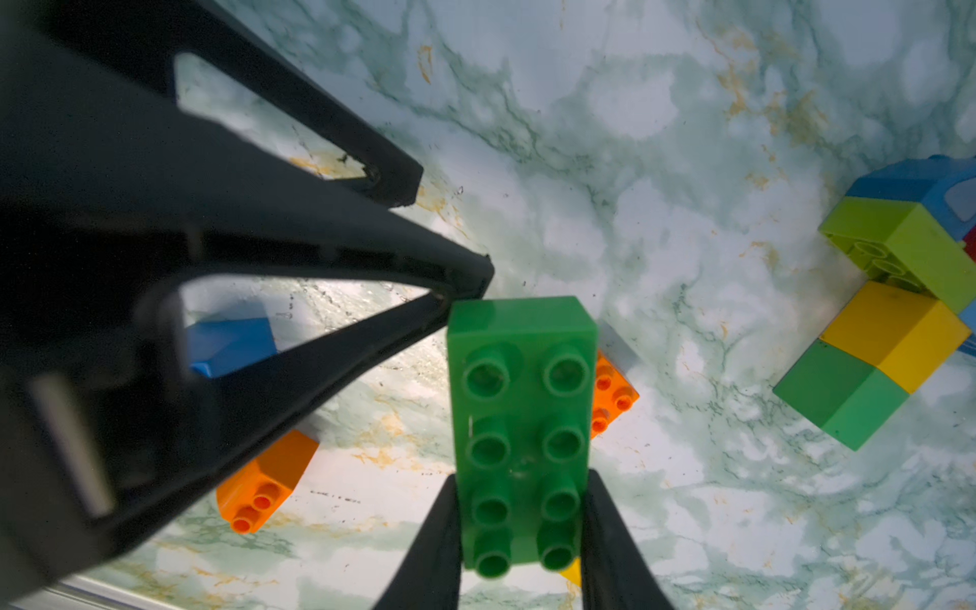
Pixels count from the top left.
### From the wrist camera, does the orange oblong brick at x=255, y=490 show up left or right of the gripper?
left

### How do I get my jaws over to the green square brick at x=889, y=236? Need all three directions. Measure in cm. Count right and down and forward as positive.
(+16.4, -4.5, +8.1)

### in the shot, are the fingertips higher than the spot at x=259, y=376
No.

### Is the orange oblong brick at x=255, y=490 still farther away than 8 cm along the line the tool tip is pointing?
No.

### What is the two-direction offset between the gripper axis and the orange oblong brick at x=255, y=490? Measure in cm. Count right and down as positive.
(-11.4, +5.3)

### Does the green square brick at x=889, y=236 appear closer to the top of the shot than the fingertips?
Yes.

